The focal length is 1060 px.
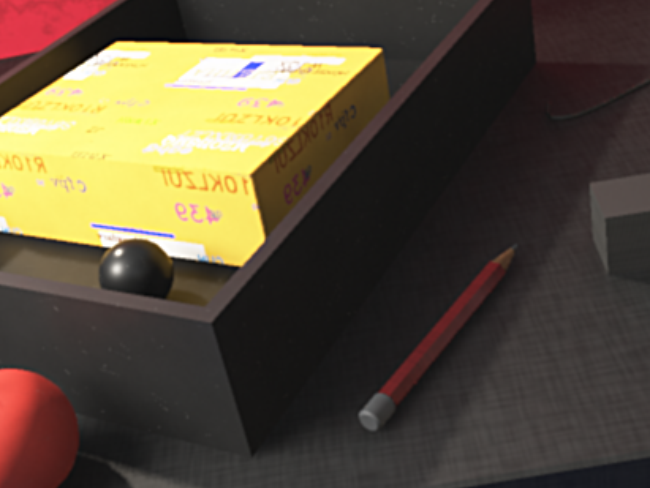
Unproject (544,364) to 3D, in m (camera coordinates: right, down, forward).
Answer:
(0.099, 0.054, 0.478)

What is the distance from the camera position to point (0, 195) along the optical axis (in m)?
0.64

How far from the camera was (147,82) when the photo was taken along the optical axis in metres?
0.67

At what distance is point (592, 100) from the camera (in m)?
0.68

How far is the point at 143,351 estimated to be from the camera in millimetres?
454

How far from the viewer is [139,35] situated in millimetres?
811

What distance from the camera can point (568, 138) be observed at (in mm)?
644

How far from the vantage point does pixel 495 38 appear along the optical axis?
0.67 meters

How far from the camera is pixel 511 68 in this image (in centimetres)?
69.8

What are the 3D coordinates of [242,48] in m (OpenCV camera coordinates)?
(-0.055, -0.130, 0.698)

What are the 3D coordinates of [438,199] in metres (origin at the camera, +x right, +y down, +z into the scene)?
(0.066, -0.026, 0.612)

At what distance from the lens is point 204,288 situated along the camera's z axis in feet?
1.88
